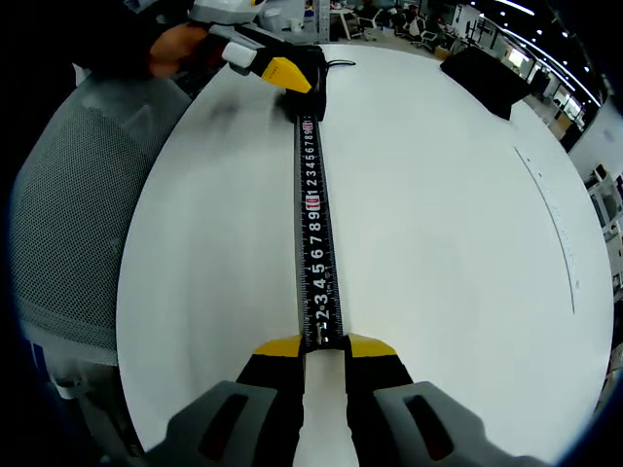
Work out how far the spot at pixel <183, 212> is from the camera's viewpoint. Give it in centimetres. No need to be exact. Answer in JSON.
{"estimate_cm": 17}
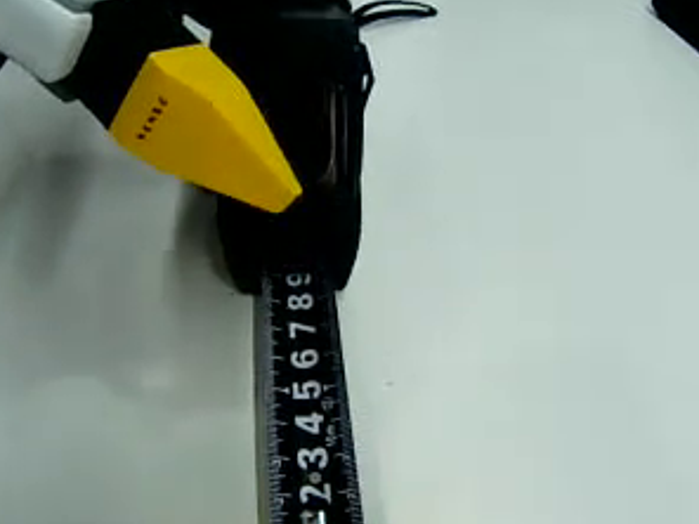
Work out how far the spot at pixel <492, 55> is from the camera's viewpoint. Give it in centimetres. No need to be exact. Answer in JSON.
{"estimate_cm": 28}
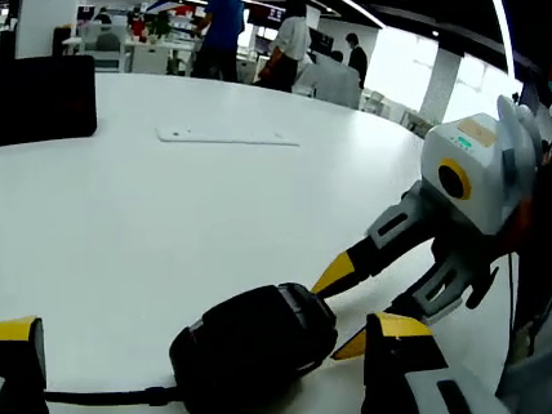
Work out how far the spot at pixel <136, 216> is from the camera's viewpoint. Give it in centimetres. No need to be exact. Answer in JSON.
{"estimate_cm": 24}
